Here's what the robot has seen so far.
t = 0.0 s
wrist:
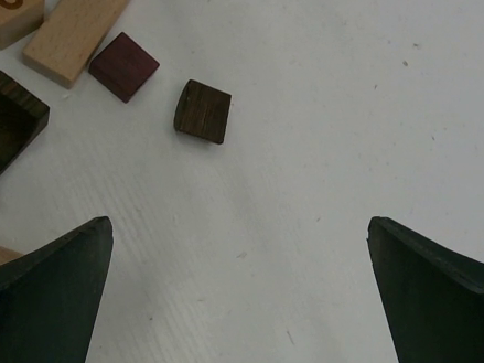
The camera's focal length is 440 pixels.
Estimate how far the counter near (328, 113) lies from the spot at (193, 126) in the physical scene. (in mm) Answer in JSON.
{"answer_mm": 117}

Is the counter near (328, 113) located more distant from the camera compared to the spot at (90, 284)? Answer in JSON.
{"answer": true}

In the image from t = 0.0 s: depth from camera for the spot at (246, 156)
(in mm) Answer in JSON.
{"answer_mm": 289}

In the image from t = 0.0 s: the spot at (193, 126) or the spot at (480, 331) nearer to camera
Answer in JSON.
{"answer": "spot at (480, 331)"}

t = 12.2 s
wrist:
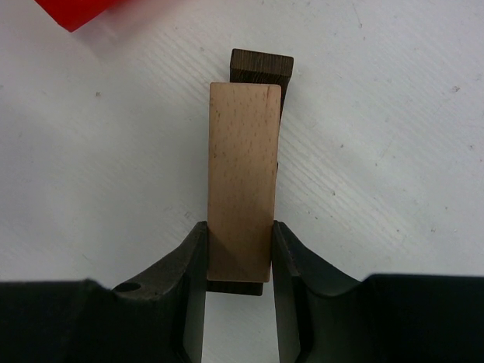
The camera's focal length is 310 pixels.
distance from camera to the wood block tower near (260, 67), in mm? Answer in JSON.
{"answer_mm": 146}

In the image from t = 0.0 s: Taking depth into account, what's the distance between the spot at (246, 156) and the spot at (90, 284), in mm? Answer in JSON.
{"answer_mm": 175}

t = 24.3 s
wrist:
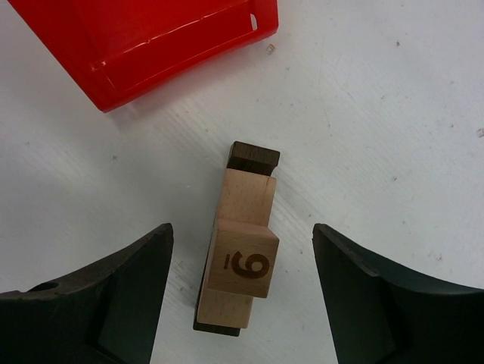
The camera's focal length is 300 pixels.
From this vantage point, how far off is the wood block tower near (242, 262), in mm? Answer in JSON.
{"answer_mm": 140}

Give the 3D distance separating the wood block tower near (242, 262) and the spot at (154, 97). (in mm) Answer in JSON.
{"answer_mm": 129}

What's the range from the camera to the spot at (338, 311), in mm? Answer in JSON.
{"answer_mm": 109}

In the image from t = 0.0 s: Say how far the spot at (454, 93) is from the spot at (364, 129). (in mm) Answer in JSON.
{"answer_mm": 115}

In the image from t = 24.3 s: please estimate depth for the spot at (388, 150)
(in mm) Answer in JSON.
{"answer_mm": 226}

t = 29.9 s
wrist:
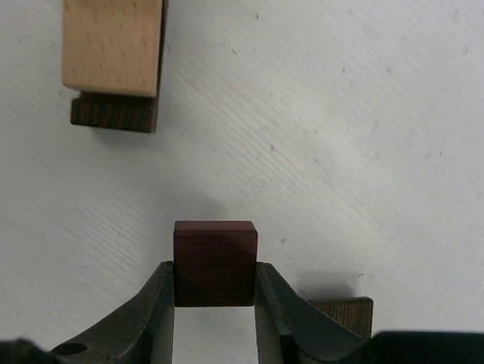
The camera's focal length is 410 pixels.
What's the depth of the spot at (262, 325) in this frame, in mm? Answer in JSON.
{"answer_mm": 108}

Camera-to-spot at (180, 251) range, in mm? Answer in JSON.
{"answer_mm": 140}

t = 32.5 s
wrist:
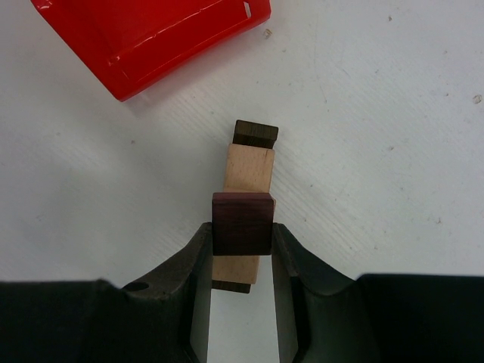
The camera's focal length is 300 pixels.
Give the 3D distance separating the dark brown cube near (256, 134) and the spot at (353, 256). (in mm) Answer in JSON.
{"answer_mm": 124}

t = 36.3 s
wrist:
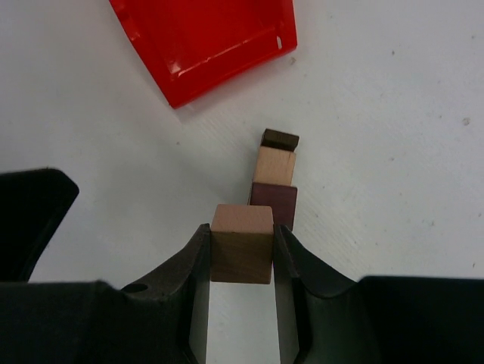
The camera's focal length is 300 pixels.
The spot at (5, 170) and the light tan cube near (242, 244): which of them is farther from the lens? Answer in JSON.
{"answer": "spot at (5, 170)"}

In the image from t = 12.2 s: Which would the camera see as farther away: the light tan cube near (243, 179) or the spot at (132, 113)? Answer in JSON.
{"answer": "spot at (132, 113)"}

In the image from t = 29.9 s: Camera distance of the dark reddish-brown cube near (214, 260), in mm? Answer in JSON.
{"answer_mm": 143}

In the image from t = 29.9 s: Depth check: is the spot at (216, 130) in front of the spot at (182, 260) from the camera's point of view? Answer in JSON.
{"answer": false}

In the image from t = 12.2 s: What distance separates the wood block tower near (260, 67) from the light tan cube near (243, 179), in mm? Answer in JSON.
{"answer_mm": 55}

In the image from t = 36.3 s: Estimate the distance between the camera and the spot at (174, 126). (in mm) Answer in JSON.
{"answer_mm": 261}

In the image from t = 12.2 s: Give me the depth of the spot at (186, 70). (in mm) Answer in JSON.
{"answer_mm": 173}

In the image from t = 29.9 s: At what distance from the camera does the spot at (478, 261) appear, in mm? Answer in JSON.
{"answer_mm": 202}

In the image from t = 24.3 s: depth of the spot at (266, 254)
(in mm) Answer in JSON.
{"answer_mm": 141}

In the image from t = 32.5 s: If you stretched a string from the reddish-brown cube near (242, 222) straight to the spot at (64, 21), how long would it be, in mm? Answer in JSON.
{"answer_mm": 143}

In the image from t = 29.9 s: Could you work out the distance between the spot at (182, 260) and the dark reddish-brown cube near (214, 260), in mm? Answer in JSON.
{"answer_mm": 11}

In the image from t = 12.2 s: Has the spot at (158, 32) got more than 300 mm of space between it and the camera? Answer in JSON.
{"answer": false}

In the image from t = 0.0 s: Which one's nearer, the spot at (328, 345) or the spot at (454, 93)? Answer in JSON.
{"answer": "spot at (328, 345)"}

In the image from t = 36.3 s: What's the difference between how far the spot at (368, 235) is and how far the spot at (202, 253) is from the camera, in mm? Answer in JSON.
{"answer_mm": 171}

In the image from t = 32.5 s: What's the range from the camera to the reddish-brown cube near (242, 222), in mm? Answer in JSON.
{"answer_mm": 146}

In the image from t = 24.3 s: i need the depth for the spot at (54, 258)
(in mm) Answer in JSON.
{"answer_mm": 198}

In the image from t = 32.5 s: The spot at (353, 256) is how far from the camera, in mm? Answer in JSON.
{"answer_mm": 235}

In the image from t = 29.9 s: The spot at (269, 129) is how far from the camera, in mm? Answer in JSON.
{"answer_mm": 179}

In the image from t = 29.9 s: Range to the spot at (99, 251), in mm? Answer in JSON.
{"answer_mm": 174}

